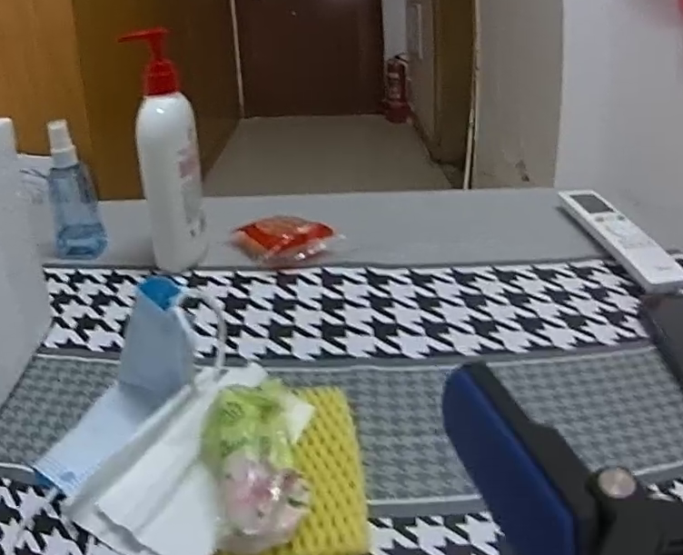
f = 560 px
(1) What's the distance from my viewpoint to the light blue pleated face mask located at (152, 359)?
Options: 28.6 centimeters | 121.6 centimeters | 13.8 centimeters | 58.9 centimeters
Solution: 28.6 centimeters
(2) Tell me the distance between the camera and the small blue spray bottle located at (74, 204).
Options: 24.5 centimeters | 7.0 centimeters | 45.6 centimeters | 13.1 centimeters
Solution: 45.6 centimeters
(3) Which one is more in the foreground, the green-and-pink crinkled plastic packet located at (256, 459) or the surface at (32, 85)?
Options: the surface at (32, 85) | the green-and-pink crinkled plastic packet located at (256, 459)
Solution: the green-and-pink crinkled plastic packet located at (256, 459)
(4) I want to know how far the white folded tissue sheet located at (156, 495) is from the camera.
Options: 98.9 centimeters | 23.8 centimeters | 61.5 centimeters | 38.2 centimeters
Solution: 23.8 centimeters
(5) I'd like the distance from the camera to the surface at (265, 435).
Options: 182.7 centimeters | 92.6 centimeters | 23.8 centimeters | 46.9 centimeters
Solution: 23.8 centimeters
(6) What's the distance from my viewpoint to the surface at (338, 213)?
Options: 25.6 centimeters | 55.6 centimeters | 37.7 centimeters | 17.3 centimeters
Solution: 55.6 centimeters
